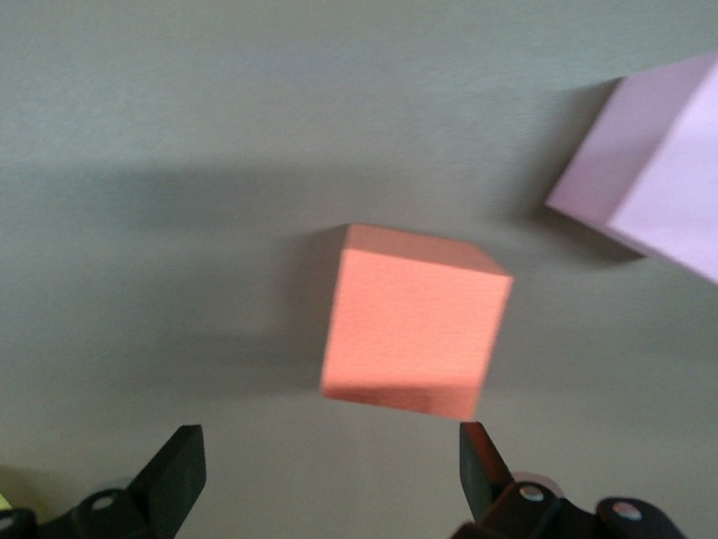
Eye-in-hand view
less depth (pixel column 470, row 48 vs pixel column 311, row 520) = Pixel column 470, row 48.
less depth (pixel column 468, row 412 vs pixel column 233, row 194) = Pixel column 468, row 412.
pixel column 44, row 120 camera range = 20.1 cm.
